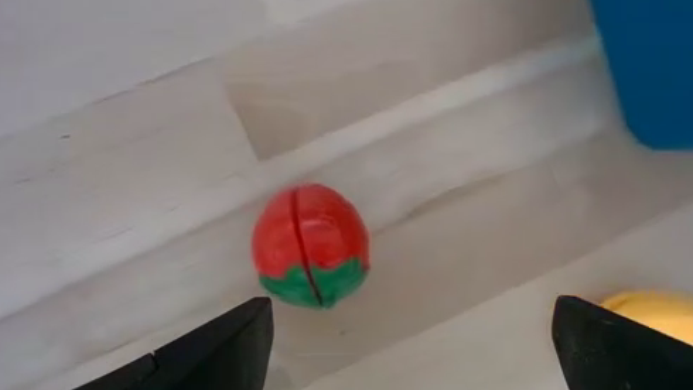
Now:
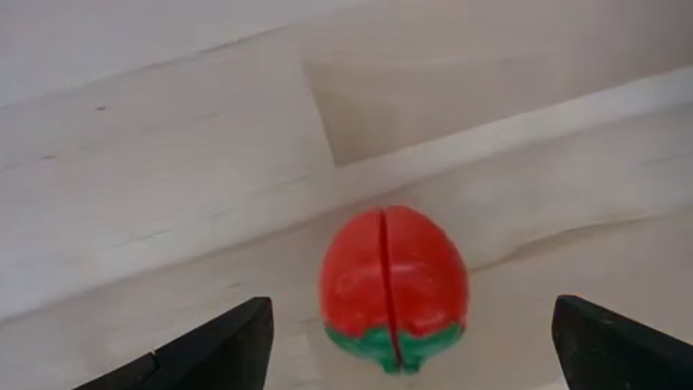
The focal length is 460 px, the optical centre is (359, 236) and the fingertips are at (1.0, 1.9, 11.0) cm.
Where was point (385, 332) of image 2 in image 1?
[302, 273]
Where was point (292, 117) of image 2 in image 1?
[220, 127]
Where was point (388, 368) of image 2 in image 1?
[311, 303]
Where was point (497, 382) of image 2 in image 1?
[411, 319]
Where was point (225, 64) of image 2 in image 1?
[164, 91]
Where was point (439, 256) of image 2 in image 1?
[340, 214]
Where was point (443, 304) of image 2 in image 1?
[344, 246]
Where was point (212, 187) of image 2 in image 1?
[164, 188]
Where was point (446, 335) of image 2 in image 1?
[349, 268]
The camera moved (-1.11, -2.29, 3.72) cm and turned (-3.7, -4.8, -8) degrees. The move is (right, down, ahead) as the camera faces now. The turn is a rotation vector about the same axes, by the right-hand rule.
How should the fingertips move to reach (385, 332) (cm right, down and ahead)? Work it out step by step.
Match in image 1: (302, 273)
Lens distortion: small
With the camera's turn undone = (302, 273) rotated by (3.7, 4.8, 8) degrees = (338, 238)
Parallax in y = 238 - 332 = -94 px
Pixels from centre = 238 - 236 = 2 px
Depth = (focal length × move down - pixels from centre × move ahead) / parallax = (460 × (-2.29) - 2 × 3.72) / (-94) = (-1053.4 - 7.44) / (-94) = -1060.84 / (-94) = 11.3 cm
Right of the camera = (x - centre x) × depth / focal length = (385 - 359) × 11.3 / 460 = 0.6 cm
Down from the camera = (y - centre y) × depth / focal length = (332 - 236) × 11.3 / 460 = 2.4 cm
Offset = (right, down, depth) - fingertips = (0.6, 2.4, 11.3) - (1.0, 1.9, 11.0) = (-0.4, 0.5, 0.3) cm
If I closed now, would that point be between the fingertips? yes
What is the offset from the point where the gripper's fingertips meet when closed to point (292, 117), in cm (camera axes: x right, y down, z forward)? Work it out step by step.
Match in image 1: (220, 127)
Lens distortion: small
With the camera's turn undone = (220, 127) rotated by (3.7, 4.8, 8) degrees = (277, 82)
Parallax in y = 82 - 117 = -35 px
Pixels from centre = 82 - 236 = -154 px
Depth = (focal length × move down - pixels from centre × move ahead) / parallax = (460 × (-2.29) - (-154) × 3.72) / (-35) = (-1053.4 - (-572.88)) / (-35) = -480.52 / (-35) = 13.7 cm
Right of the camera = (x - centre x) × depth / focal length = (292 - 359) × 13.7 / 460 = -2.0 cm
Down from the camera = (y - centre y) × depth / focal length = (117 - 236) × 13.7 / 460 = -3.5 cm
Offset = (right, down, depth) - fingertips = (-2.0, -3.5, 13.7) - (1.0, 1.9, 11.0) = (-3.0, -5.4, 2.7) cm
If I closed now, would that point be between the fingertips? no
